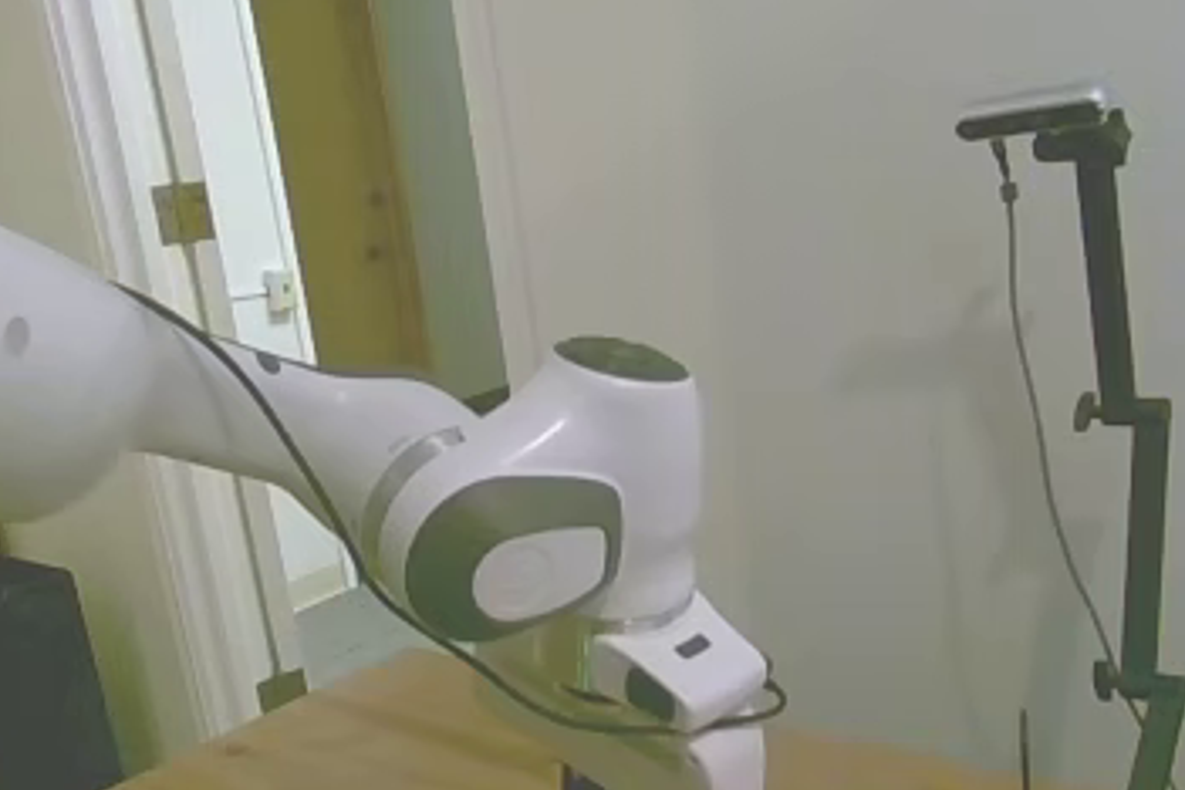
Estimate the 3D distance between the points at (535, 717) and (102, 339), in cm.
37.5
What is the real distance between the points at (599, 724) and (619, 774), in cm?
3.0
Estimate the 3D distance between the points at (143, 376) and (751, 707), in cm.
35.1
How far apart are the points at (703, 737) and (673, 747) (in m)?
0.03
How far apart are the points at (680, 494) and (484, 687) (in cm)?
21.5
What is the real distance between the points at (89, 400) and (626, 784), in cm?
37.6
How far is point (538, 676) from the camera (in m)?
0.76
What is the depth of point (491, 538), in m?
0.59
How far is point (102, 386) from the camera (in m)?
0.48
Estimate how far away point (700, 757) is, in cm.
66.7
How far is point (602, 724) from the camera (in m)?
0.73
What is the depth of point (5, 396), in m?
0.45
